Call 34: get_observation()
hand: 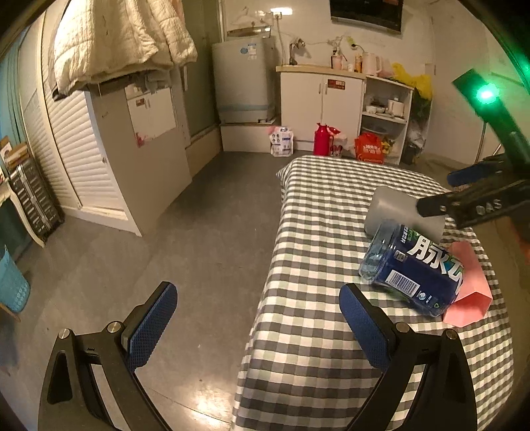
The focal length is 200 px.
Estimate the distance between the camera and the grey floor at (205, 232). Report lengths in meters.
1.04 metres
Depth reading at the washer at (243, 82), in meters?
1.39 metres
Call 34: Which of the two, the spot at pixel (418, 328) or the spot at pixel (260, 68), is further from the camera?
the spot at pixel (260, 68)
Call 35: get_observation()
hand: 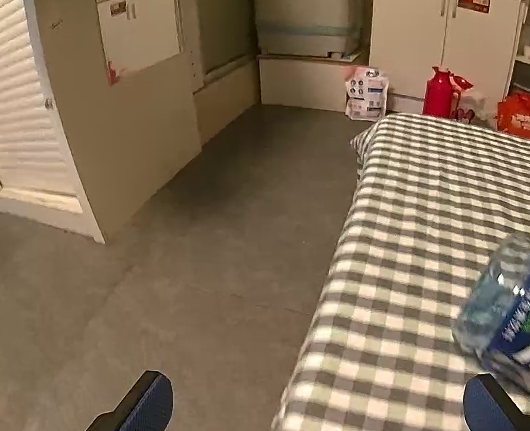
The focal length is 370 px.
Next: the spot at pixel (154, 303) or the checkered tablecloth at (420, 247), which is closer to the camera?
the checkered tablecloth at (420, 247)
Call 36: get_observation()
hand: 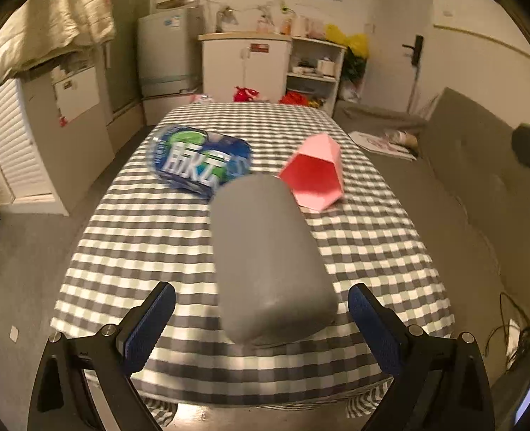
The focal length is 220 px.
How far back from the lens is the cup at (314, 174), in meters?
0.22 metres
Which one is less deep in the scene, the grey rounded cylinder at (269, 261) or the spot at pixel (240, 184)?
the grey rounded cylinder at (269, 261)
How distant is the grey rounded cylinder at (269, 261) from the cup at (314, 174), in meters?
0.14 metres
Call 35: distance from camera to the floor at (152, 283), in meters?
0.96 metres
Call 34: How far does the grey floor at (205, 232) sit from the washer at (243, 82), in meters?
1.28 metres
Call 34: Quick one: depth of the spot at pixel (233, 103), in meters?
1.54 metres
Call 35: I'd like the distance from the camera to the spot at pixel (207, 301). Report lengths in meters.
0.89 metres
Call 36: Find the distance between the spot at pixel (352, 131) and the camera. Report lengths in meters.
0.98 metres
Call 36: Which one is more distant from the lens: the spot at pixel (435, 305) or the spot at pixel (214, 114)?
the spot at pixel (214, 114)
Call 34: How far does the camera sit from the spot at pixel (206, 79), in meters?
1.37 metres
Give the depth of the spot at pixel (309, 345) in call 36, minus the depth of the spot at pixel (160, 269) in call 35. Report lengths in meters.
-0.87 metres
